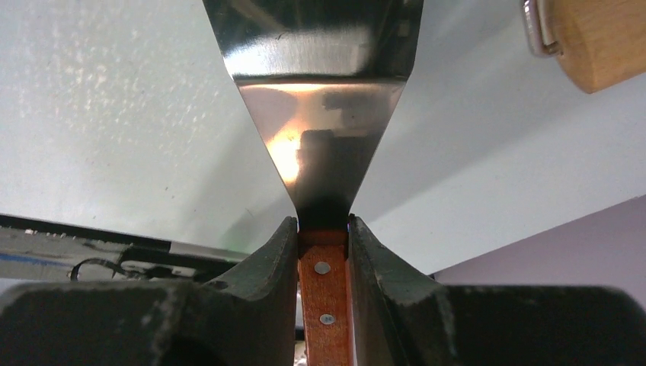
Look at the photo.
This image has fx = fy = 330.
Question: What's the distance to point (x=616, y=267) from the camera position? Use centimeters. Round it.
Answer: Point (x=616, y=267) sits about 31 cm away.

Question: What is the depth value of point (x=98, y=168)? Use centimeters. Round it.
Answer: Around 19 cm.

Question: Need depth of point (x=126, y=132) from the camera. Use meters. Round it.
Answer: Point (x=126, y=132) sits about 0.17 m away.

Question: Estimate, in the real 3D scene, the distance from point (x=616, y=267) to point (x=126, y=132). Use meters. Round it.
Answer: About 0.42 m apart.

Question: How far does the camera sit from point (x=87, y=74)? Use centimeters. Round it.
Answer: Roughly 14 cm.

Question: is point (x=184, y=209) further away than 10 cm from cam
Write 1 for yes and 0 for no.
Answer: 1

